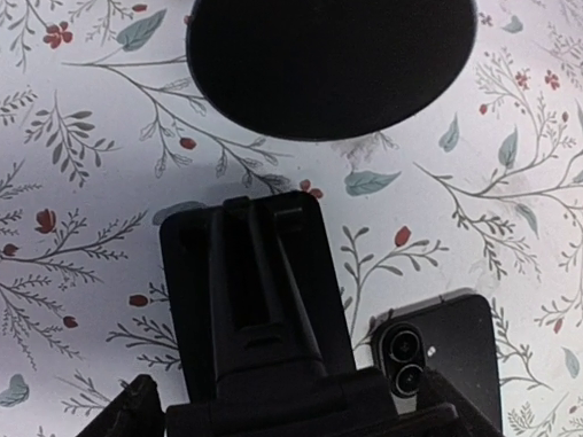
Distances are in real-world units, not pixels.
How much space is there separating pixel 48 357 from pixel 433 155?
225 mm

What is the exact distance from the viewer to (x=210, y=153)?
18.3 cm

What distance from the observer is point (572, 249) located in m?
0.218

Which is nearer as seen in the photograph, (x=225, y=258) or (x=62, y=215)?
(x=225, y=258)

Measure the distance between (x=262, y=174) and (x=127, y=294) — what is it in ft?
0.279

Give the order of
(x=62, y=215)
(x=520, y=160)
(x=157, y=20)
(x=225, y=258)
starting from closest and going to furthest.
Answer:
1. (x=225, y=258)
2. (x=62, y=215)
3. (x=157, y=20)
4. (x=520, y=160)

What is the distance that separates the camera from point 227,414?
7.3 cm

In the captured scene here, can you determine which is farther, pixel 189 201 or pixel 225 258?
pixel 189 201

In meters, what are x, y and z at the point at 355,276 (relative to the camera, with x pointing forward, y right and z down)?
(0.188, 0.031, 0.029)

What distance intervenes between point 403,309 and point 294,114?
110 millimetres

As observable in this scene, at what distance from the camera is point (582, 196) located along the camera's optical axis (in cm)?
22.6

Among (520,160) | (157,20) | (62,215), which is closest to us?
(62,215)

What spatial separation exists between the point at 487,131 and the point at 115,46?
220mm

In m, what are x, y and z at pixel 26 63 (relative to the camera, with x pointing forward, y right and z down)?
(0.170, -0.146, -0.083)

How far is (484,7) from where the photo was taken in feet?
0.757

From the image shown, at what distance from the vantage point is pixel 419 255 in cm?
19.6

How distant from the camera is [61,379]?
0.511 ft

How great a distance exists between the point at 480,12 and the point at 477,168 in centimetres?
12.1

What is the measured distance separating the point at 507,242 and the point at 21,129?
0.910 feet

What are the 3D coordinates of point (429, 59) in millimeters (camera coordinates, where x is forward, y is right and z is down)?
(142, 56, -64)

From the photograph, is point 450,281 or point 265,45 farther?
point 450,281

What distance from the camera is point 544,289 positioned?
0.687 ft

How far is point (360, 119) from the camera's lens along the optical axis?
6.95 inches
